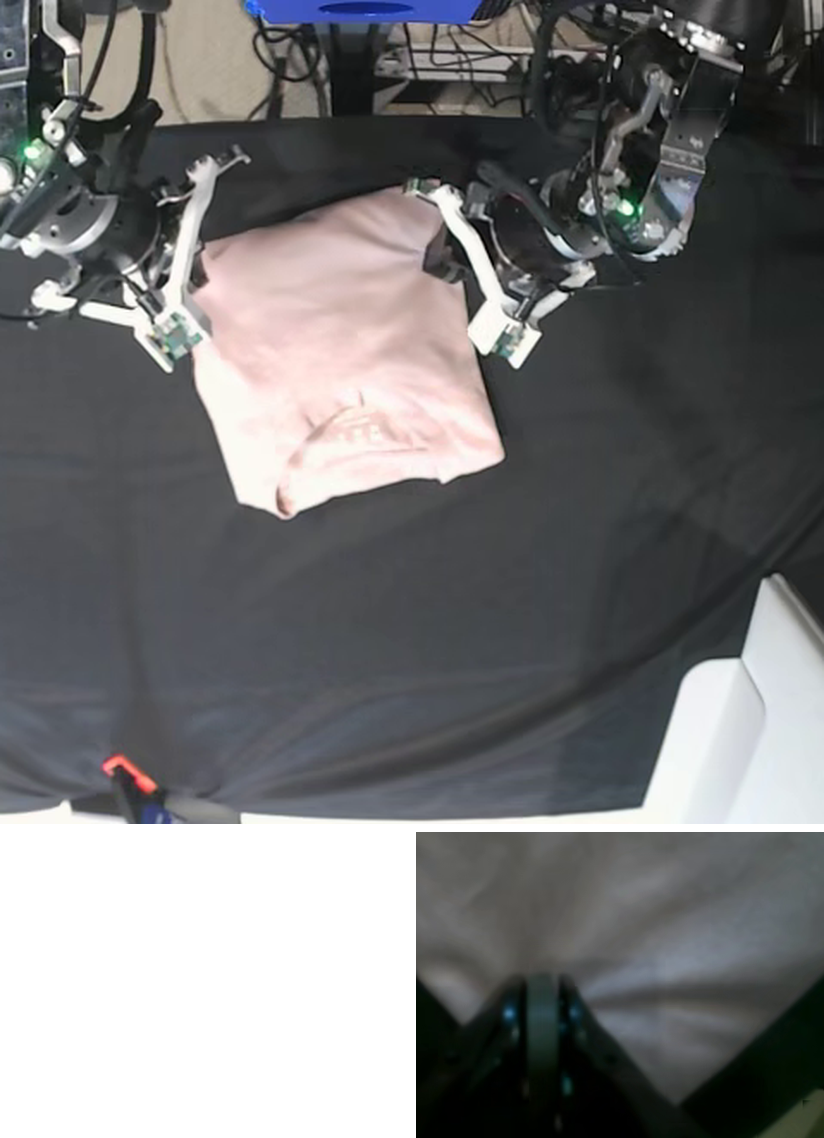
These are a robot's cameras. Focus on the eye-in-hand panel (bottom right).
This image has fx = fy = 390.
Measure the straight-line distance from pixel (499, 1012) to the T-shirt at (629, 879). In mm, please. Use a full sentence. The estimated distance from the T-shirt at (629, 879) to pixel (499, 1012) is 73 millimetres.
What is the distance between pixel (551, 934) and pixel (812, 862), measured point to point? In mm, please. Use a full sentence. The actual distance between pixel (551, 934) and pixel (812, 862) is close to 112 millimetres.
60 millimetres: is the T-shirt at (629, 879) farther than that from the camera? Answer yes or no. Yes.
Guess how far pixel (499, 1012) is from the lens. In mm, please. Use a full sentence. The range from the camera to pixel (499, 1012) is 95 millimetres.
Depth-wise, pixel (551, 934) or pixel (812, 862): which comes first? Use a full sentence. Depth-wise, of pixel (551, 934) and pixel (812, 862), the nearer is pixel (551, 934).
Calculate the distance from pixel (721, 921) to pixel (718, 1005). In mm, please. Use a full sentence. The direct distance between pixel (721, 921) and pixel (718, 1005) works out to 32 millimetres.
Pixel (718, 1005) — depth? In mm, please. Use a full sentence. Pixel (718, 1005) is at a depth of 159 millimetres.
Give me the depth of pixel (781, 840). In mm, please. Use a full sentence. From where the picture was taken, pixel (781, 840) is about 172 millimetres away.
